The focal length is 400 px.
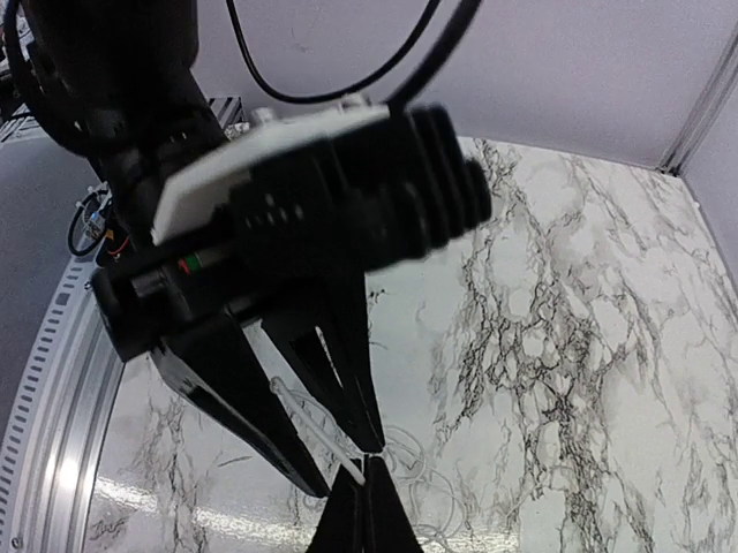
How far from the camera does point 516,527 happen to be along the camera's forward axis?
24.5 centimetres

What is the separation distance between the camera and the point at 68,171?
464 mm

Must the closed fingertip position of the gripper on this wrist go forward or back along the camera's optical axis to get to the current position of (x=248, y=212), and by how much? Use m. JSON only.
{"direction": "back", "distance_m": 0.017}

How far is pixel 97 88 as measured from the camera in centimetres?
9.8

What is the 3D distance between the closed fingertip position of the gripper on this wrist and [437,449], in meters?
0.215

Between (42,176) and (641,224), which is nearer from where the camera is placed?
(641,224)

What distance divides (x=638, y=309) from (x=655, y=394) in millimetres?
95

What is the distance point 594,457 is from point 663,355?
144mm

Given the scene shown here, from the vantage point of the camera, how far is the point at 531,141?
55.9 centimetres

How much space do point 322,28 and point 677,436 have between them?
2.011 feet

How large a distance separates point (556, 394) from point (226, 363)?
0.296 m

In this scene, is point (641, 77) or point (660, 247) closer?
point (660, 247)

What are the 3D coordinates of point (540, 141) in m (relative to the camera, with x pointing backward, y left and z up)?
(-0.556, -0.283, 0.207)

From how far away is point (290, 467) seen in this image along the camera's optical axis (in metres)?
0.125

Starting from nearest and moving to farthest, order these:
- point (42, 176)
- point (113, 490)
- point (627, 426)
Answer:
point (113, 490), point (627, 426), point (42, 176)

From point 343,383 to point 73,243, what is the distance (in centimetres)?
41.5

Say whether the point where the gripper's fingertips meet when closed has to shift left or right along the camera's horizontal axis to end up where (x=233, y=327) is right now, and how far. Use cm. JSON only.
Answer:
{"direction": "left", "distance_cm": 3.8}

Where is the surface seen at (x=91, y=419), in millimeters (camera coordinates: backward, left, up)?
(-282, 237, -130)

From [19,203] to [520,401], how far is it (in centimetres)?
68.4

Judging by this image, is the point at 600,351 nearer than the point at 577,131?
Yes

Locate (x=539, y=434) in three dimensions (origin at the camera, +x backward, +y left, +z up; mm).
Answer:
(-286, -147, -132)

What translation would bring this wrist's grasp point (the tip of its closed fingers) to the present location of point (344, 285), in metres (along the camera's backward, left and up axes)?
(-0.046, 0.006, 0.048)

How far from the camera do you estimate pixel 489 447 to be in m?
0.282

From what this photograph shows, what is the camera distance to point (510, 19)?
1.331ft

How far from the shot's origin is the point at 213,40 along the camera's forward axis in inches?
18.34

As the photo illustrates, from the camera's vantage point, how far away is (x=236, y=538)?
239 millimetres

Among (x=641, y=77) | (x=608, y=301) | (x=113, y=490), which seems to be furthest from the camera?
(x=641, y=77)
